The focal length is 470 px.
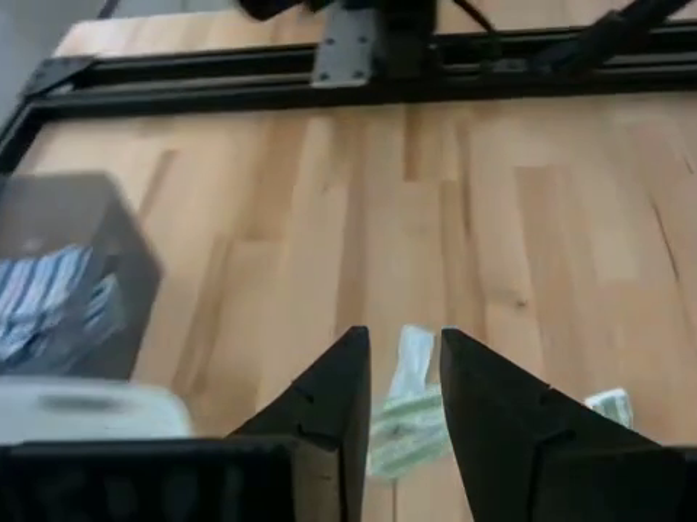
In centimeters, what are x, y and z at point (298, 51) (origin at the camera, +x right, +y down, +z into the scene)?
(-4.9, -20.8, 46.9)

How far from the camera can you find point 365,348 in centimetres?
9.5

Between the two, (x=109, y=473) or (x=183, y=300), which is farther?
(x=183, y=300)

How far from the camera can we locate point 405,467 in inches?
10.14

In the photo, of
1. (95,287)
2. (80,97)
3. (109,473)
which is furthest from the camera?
(80,97)

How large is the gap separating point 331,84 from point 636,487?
16.61 inches

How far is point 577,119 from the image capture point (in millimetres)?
387

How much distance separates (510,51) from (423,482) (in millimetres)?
381

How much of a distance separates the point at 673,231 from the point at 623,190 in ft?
0.148

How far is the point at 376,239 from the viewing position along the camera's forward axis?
0.346 m

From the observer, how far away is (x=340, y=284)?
32.9 cm

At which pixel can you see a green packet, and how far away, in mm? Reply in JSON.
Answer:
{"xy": [405, 403], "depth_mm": 276}

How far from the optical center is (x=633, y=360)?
0.272m

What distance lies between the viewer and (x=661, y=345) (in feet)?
0.901

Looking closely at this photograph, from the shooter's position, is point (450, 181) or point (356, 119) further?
point (356, 119)

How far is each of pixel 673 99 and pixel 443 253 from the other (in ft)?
0.826

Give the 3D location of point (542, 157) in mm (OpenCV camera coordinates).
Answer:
(155, -83, 370)

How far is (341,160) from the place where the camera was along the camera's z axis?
397 mm
